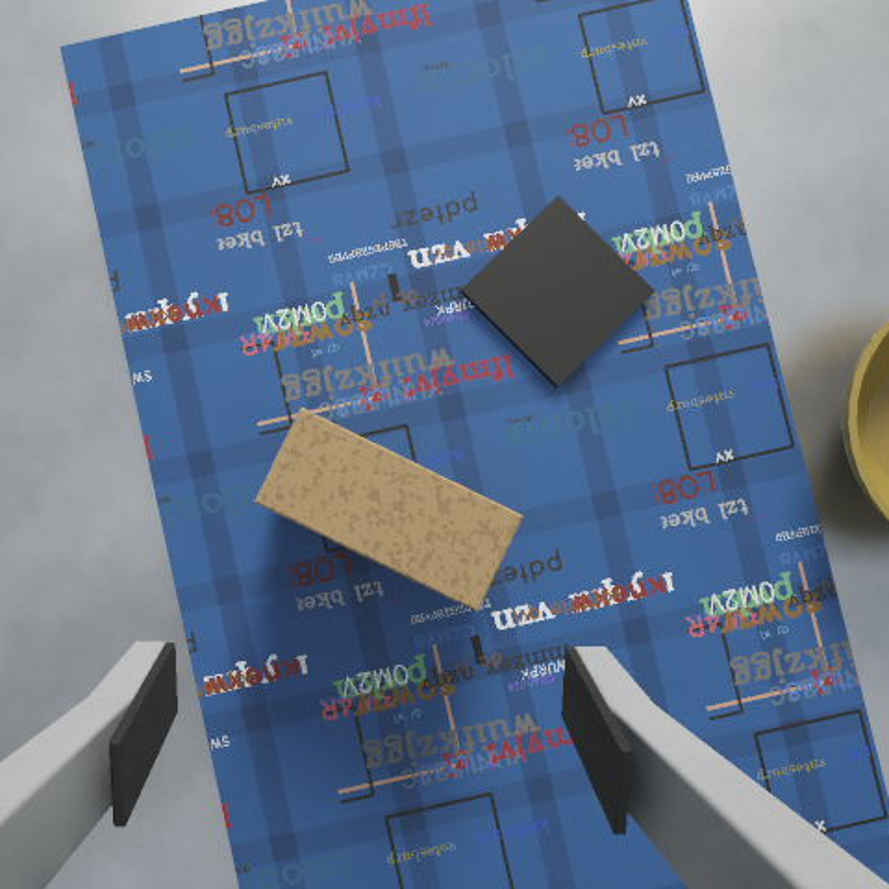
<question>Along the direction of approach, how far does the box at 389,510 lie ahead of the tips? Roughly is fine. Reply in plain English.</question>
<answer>The approach-axis offset between the TCP and the box at 389,510 is 11 centimetres.</answer>
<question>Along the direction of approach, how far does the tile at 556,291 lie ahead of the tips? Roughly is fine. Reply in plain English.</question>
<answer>The approach-axis offset between the TCP and the tile at 556,291 is 19 centimetres.</answer>
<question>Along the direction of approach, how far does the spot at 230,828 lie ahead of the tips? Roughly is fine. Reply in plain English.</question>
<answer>The approach-axis offset between the TCP and the spot at 230,828 is 15 centimetres.</answer>
